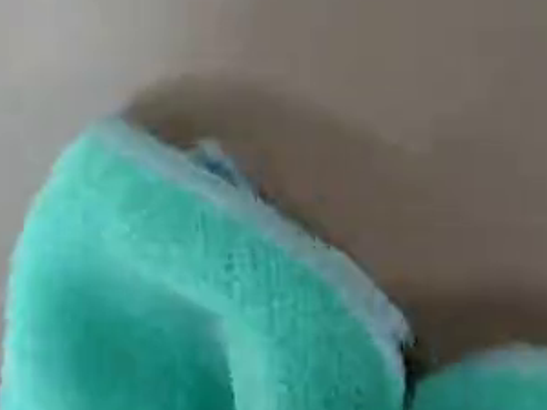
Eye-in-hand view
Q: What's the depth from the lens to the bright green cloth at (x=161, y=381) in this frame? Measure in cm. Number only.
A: 13.6
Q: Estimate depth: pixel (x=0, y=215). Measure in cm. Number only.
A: 16.7
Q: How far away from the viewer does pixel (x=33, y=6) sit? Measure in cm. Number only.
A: 14.9
